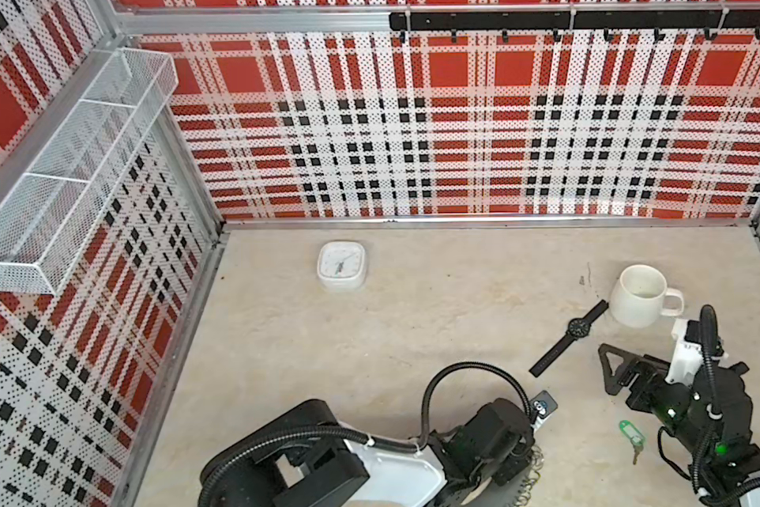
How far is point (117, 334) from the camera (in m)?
0.951
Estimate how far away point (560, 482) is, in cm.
88.4
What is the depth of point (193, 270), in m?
1.221
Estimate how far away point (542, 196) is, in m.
1.279
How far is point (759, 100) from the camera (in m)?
1.069
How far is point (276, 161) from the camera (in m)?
1.175
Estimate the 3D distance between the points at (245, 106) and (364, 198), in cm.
30.8
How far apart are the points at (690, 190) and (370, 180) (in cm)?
68.4
